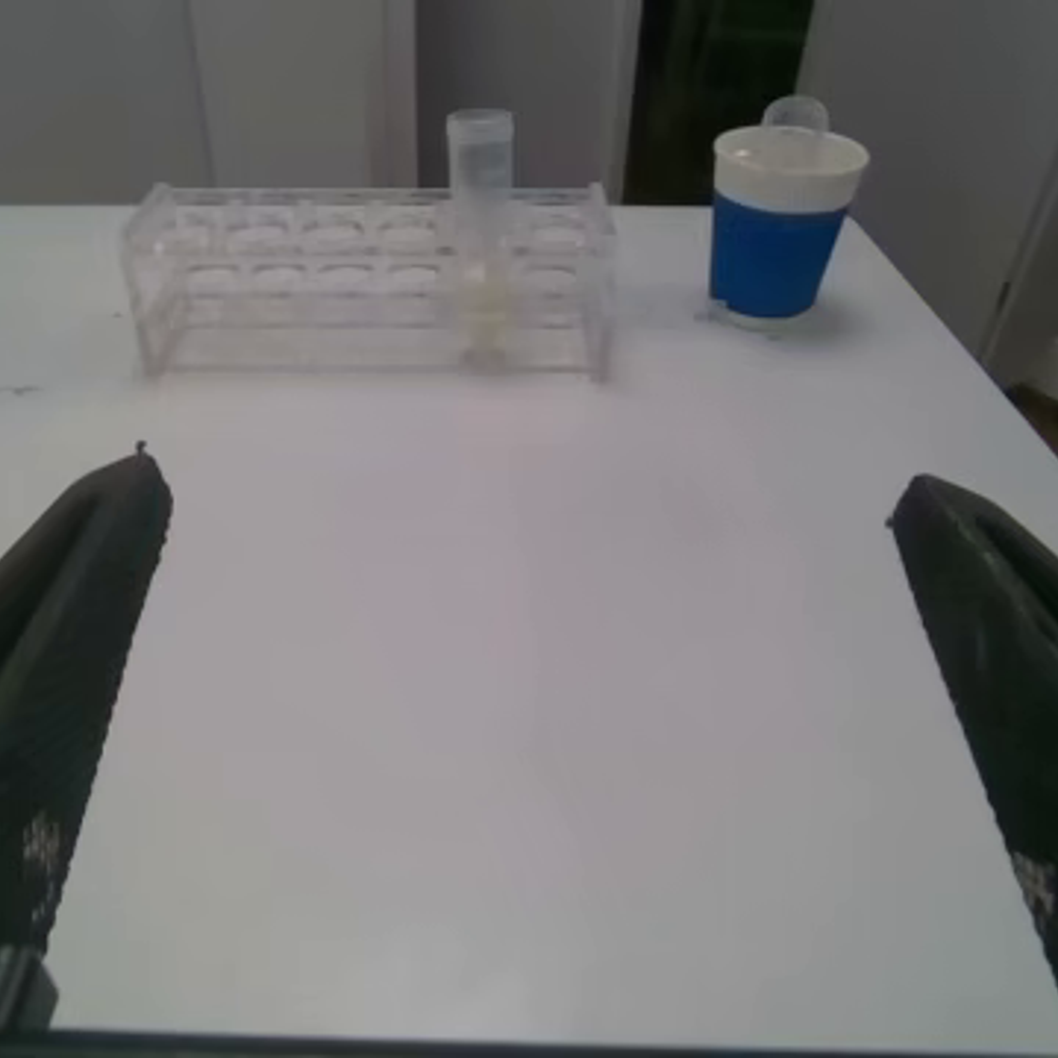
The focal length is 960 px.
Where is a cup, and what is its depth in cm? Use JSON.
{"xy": [789, 166], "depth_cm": 48.8}
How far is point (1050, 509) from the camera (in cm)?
39.9
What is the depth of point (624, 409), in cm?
46.2
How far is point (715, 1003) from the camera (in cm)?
24.7
